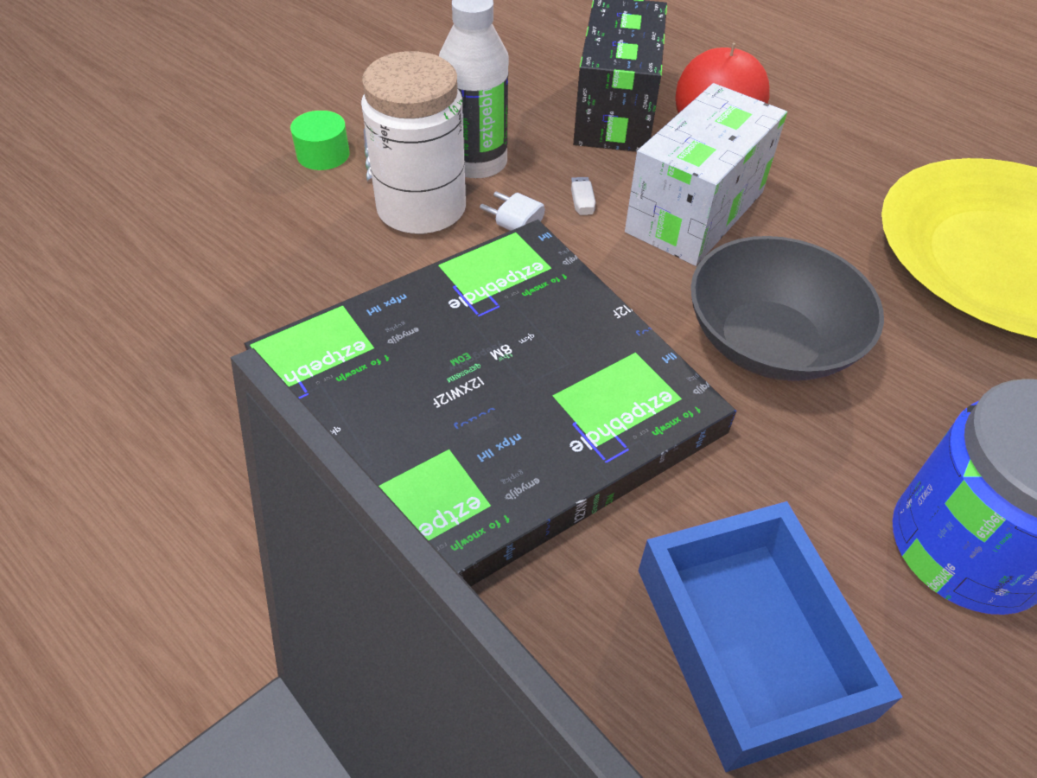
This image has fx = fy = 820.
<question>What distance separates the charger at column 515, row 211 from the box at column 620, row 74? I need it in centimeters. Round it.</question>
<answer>Roughly 15 cm.</answer>
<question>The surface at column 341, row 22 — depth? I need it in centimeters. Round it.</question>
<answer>It's about 84 cm away.</answer>
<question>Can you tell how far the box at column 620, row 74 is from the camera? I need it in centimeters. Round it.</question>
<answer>The box at column 620, row 74 sits about 66 cm away.</answer>
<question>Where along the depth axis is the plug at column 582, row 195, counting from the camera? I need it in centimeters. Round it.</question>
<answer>I'd estimate 66 cm.</answer>
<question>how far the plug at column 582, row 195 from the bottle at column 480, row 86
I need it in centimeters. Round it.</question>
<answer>Close to 12 cm.</answer>
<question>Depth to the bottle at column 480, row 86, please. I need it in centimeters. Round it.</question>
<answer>Depth: 62 cm.</answer>
